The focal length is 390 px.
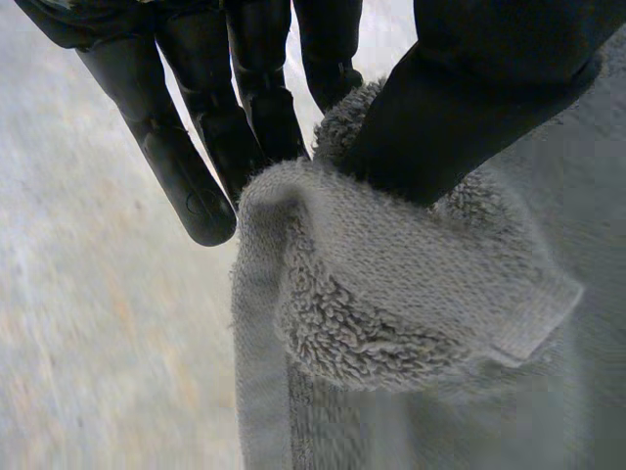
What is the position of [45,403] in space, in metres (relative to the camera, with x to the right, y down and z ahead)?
(-0.365, 0.225, 0.517)

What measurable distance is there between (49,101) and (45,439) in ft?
1.782

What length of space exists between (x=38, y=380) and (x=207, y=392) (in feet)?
0.757

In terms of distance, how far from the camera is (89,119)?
66.5cm

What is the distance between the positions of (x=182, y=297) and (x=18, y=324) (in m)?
0.230

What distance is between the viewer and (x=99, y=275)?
0.582 meters

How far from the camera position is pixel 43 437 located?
504 millimetres

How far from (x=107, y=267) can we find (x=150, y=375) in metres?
0.178

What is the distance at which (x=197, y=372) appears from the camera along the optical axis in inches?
21.74

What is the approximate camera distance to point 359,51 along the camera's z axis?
0.788 m

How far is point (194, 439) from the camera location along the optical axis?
0.523 meters

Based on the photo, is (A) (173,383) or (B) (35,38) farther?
(B) (35,38)

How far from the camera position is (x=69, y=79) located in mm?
686

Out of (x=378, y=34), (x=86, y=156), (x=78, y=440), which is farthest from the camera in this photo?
(x=378, y=34)

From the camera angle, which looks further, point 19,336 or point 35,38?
point 35,38

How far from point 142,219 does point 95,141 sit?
171 millimetres

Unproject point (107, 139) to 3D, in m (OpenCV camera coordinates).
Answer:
(-0.357, -0.170, 0.658)

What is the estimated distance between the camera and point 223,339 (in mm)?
571

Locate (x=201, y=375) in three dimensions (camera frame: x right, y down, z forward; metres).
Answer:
(-0.163, 0.198, 0.552)

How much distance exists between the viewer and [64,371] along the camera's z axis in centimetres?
53.3

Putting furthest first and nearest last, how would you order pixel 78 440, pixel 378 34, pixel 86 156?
pixel 378 34 > pixel 86 156 > pixel 78 440

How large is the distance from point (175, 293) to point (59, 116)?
15.10 inches
